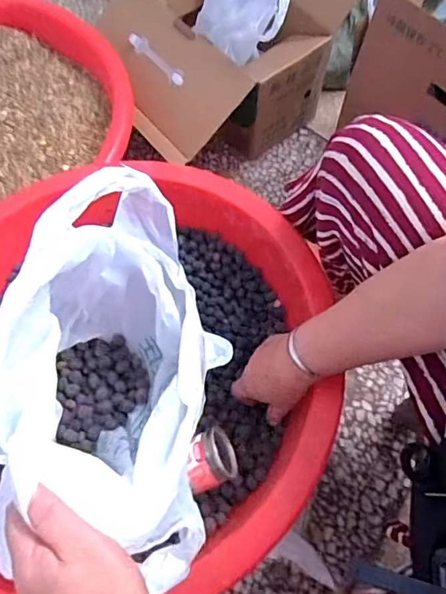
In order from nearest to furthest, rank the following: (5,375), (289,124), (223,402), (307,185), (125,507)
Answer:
1. (125,507)
2. (5,375)
3. (307,185)
4. (223,402)
5. (289,124)

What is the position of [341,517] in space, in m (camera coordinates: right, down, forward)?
(0.177, 0.319, 0.782)

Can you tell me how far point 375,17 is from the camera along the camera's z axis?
664mm

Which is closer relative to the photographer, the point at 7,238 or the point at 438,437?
the point at 438,437

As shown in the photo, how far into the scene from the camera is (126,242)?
0.48 m

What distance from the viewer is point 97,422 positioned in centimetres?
58.8

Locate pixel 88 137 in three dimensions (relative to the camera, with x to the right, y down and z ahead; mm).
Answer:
(-229, -277, 835)

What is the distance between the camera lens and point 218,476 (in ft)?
1.81

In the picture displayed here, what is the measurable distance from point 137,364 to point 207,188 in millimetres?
242

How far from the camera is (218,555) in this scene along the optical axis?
490 millimetres

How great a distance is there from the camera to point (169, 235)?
1.681 ft

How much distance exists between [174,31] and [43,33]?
262 millimetres

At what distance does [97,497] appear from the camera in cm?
35.0

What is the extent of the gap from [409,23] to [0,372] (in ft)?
2.15

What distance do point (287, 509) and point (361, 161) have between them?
33.4 cm

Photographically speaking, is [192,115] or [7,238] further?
[192,115]

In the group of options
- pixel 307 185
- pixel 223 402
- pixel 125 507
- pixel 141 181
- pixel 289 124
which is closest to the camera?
pixel 125 507

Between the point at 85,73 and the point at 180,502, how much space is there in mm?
792

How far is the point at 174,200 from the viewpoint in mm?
694

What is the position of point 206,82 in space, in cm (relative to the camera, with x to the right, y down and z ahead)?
(-2.9, -39.4, 86.5)

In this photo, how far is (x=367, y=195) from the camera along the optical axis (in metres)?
0.43

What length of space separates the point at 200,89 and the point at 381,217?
1.862ft

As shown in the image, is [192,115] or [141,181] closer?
[141,181]
